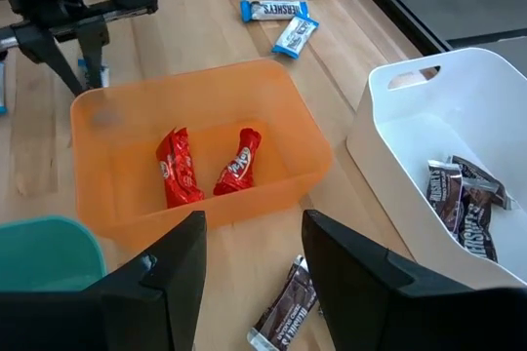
The dark candy located at <284, 299> sits 147 mm from the gripper's fingertips.
